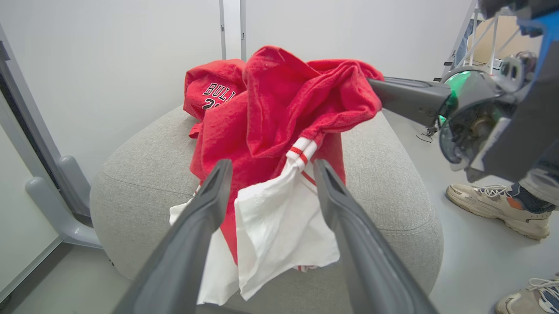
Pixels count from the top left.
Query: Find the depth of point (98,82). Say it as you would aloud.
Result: fifty-five centimetres
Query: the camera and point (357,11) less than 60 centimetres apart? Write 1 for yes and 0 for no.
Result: 0
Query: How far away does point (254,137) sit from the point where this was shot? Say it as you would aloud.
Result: sixteen centimetres
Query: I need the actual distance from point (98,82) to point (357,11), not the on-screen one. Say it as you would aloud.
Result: one hundred nineteen centimetres
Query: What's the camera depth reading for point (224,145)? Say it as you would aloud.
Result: twenty centimetres
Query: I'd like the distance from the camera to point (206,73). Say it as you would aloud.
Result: thirty-four centimetres
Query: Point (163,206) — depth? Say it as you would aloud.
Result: twenty-nine centimetres
